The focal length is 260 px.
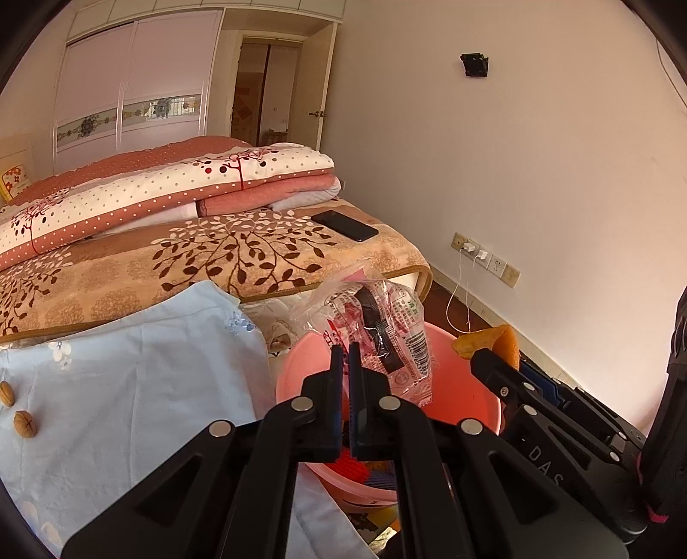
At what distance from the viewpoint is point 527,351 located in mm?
989

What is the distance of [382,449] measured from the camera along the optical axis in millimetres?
65

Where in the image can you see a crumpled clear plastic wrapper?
(386, 331)

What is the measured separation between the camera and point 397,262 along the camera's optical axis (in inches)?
20.95

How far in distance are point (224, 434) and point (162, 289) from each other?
1.266 ft

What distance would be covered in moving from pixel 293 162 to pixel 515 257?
102.2cm

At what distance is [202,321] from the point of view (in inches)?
11.79

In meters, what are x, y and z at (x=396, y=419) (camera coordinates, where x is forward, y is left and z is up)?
(0.071, -0.016, -0.040)

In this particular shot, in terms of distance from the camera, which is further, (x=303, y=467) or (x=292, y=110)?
(x=292, y=110)

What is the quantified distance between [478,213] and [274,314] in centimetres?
111.9

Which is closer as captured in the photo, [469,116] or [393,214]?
[469,116]

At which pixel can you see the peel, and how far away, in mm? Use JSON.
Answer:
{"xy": [493, 341], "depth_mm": 140}

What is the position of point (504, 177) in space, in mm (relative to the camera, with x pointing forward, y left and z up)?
(981, -736, 488)

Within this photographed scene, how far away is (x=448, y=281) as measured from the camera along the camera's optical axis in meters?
1.377

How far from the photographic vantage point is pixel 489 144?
0.996 meters

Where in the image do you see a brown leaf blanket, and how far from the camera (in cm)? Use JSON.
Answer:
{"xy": [214, 257], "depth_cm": 42.3}

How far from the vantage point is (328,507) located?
15.0 cm

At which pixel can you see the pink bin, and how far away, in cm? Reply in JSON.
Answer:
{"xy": [467, 387], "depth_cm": 26.1}

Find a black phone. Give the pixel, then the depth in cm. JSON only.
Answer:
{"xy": [343, 226], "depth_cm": 57.7}

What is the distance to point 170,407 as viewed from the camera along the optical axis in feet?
0.663

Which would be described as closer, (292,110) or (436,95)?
(436,95)

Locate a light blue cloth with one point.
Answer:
[120, 379]

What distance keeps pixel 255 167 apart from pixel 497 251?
1095 mm
